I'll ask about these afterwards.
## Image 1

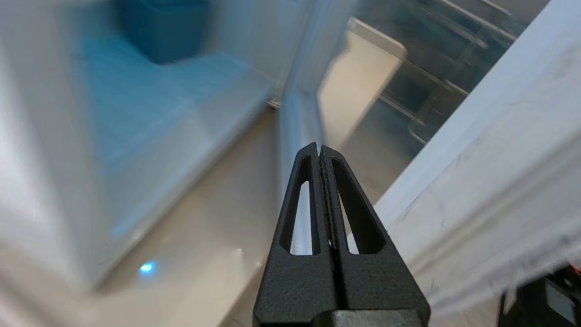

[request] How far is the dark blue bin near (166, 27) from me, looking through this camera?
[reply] It's 15.4 inches away.
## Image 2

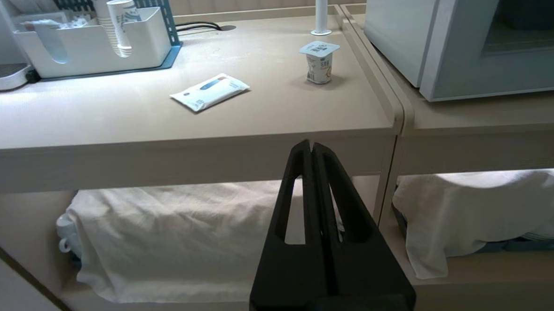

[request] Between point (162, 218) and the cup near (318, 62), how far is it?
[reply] 21.5 inches or so.
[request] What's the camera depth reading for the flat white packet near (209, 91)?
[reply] Around 23.2 inches.
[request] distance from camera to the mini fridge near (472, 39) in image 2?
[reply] Around 17.0 inches.
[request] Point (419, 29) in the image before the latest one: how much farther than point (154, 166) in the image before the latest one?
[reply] About 47.8 inches.
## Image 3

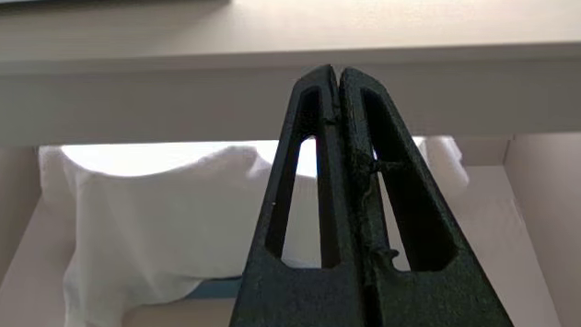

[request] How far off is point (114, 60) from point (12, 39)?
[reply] 3.8 inches or so.
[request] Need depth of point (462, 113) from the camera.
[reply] 20.1 inches, roughly.
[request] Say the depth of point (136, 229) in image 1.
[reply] It's roughly 11.6 inches from the lens.
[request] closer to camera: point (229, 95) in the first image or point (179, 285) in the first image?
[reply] I'd say point (179, 285) in the first image.
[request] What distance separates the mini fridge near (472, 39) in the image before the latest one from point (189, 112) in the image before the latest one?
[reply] approx 17.9 inches
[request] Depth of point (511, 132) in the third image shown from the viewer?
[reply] It's roughly 20.8 inches from the lens.
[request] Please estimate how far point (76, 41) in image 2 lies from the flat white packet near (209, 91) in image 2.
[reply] Approximately 13.3 inches.
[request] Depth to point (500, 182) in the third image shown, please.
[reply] Around 39.7 inches.
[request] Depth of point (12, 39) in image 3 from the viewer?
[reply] About 19.4 inches.
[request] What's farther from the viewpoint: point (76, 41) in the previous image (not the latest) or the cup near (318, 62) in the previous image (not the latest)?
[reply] It would be point (76, 41) in the previous image (not the latest).
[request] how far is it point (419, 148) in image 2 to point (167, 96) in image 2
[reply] About 18.4 inches apart.
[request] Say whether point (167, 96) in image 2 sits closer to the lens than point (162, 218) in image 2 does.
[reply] yes
